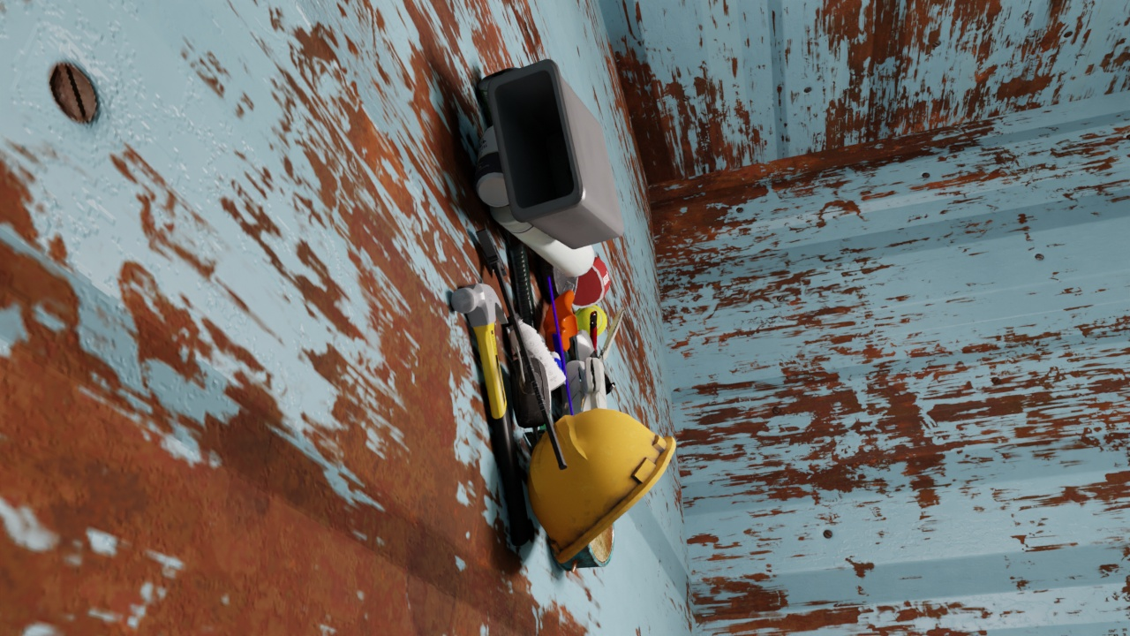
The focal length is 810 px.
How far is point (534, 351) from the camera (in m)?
1.089
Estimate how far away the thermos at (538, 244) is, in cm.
121.3
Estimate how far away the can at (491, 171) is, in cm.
110.2
